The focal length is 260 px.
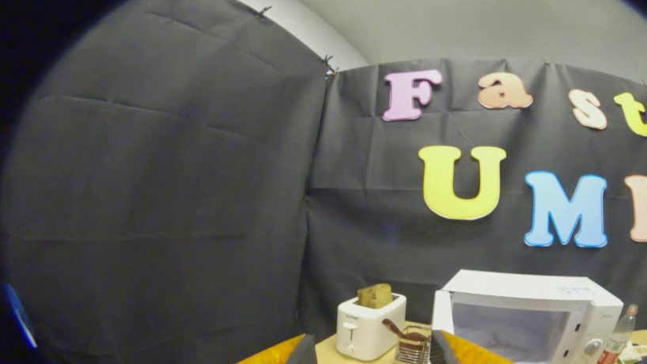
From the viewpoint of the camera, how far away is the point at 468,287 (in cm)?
46.3

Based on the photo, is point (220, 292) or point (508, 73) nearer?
point (220, 292)

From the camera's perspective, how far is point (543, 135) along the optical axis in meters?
0.762

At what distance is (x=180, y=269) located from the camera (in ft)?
2.146

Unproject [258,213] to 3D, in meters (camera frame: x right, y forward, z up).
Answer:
(-0.249, 0.927, -0.126)

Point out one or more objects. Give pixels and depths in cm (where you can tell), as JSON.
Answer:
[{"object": "microwave", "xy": [532, 314]}, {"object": "white toaster", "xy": [369, 322], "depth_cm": 51.6}, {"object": "utensil holder", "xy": [410, 347], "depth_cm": 47.5}]

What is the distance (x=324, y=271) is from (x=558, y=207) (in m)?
1.016

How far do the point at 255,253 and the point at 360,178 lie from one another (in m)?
0.564

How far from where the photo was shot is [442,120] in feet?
3.388

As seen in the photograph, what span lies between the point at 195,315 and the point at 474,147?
1.275 metres

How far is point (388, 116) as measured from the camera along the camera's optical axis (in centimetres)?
116.4

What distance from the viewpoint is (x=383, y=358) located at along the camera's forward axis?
0.524m

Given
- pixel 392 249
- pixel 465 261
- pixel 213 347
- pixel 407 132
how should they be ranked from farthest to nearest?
pixel 407 132 > pixel 392 249 > pixel 465 261 > pixel 213 347

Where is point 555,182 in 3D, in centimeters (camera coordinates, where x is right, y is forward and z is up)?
(88.0, 67.6, 5.2)

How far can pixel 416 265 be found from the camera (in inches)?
33.74

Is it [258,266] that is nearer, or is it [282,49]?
[258,266]

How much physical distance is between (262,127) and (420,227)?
0.790 meters

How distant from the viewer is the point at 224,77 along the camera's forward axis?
0.901m
